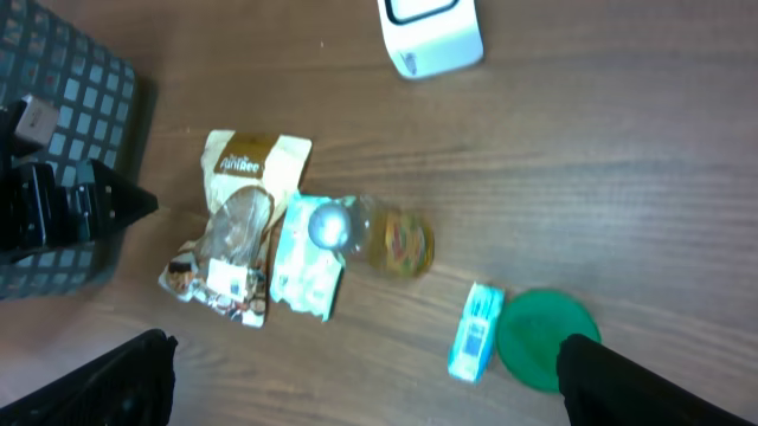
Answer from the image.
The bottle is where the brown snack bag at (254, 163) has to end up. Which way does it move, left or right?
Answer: Right.
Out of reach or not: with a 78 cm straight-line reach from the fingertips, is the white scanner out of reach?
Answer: No.
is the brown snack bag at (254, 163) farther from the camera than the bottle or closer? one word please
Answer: Farther.
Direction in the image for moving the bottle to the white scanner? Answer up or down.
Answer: Up.
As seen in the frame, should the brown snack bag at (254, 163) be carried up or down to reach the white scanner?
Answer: Up.
